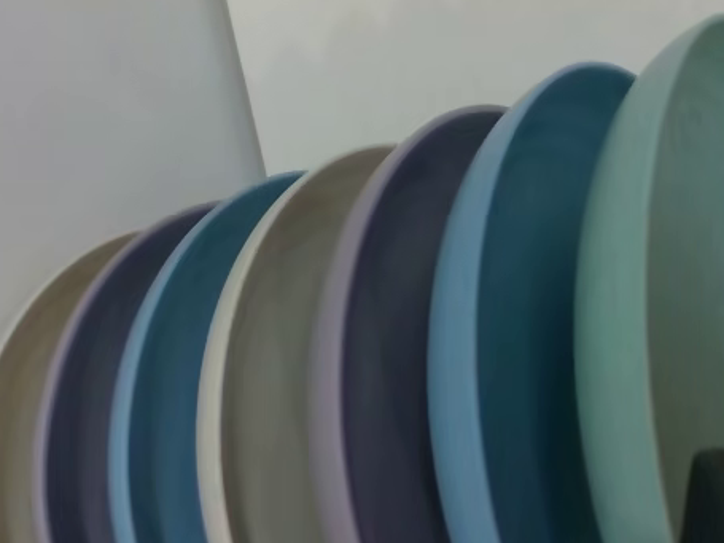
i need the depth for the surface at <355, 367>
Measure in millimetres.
235 millimetres.

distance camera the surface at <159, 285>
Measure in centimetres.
29.0 centimetres.

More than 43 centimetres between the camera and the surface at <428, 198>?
No.

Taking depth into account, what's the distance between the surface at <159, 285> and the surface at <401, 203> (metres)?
0.077 metres.

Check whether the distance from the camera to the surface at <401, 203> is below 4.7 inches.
No.

